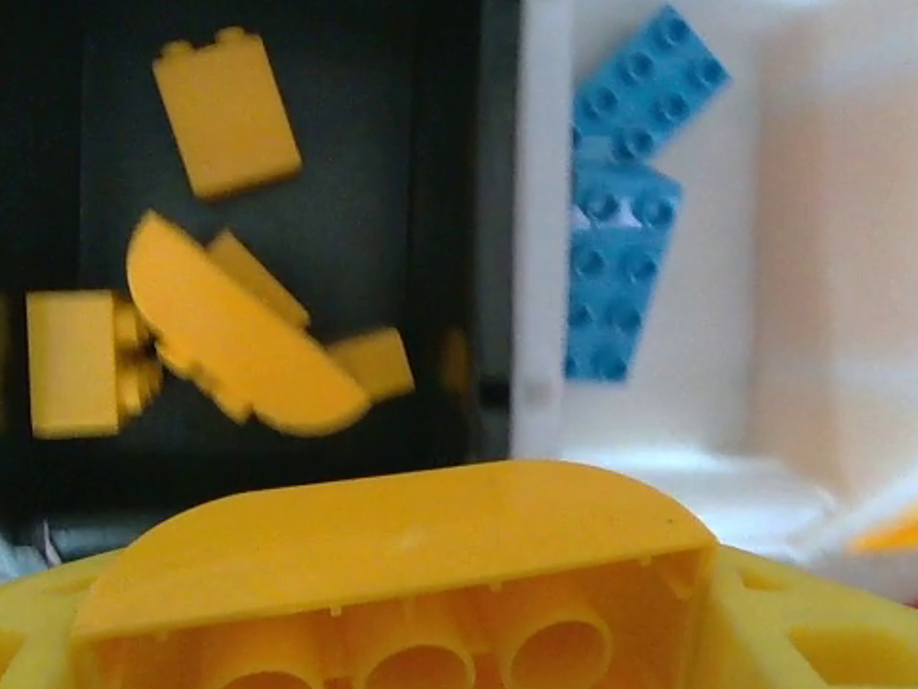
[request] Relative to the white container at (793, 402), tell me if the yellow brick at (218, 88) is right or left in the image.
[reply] Left.
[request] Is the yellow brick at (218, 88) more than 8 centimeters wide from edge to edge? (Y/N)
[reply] N.
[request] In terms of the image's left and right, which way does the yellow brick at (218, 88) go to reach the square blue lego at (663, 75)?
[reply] Right.
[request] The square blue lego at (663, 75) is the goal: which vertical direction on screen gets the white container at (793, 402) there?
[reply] Up.
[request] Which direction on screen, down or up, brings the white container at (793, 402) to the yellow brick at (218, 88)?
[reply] Up.
